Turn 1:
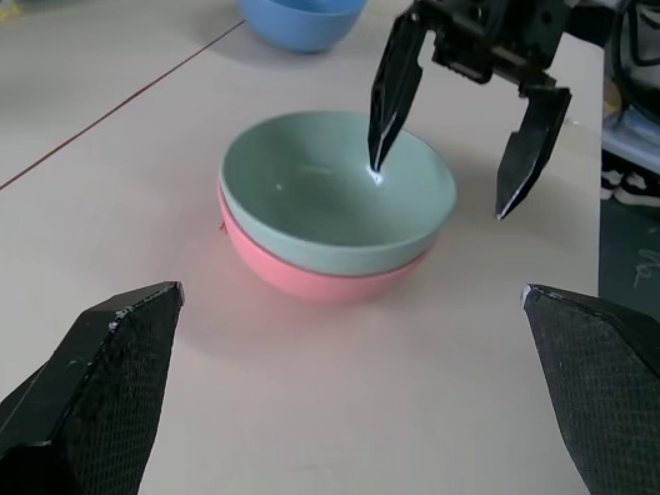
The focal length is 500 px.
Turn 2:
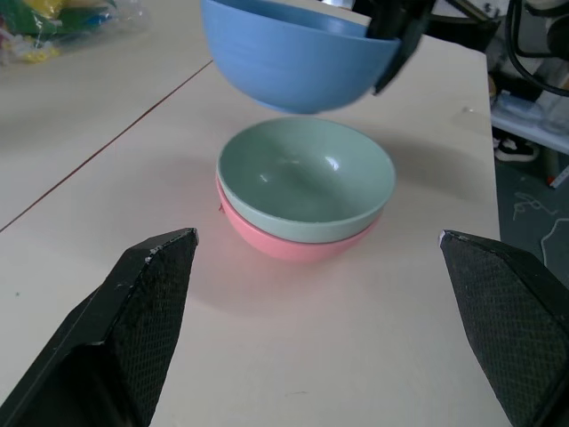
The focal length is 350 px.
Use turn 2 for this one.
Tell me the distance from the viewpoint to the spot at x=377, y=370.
~9.0 in
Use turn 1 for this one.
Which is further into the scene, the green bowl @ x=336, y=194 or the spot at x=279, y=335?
the green bowl @ x=336, y=194
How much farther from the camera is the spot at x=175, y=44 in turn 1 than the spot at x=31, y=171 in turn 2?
5.7 in
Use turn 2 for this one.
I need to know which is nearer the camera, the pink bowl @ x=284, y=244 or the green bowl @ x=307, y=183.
the pink bowl
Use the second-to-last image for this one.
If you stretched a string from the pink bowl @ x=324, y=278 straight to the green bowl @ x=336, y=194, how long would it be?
~3.8 in
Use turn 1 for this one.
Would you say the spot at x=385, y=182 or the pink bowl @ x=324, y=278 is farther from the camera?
the spot at x=385, y=182
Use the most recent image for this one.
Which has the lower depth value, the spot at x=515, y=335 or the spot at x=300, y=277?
the spot at x=515, y=335
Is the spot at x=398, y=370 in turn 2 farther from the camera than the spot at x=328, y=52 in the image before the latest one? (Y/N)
N
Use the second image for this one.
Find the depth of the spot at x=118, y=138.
~13.2 in
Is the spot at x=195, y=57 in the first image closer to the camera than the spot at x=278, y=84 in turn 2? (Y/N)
N
